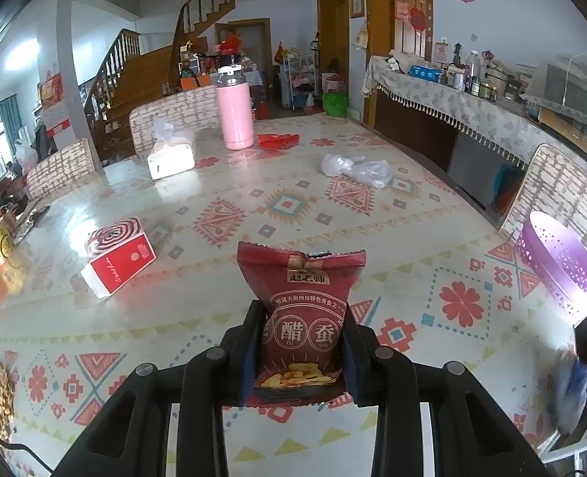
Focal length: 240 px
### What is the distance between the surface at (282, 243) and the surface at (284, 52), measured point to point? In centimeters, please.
It's about 452.1 centimeters.

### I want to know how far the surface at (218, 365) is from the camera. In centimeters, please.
About 6.8 centimeters.

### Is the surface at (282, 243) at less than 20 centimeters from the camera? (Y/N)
N

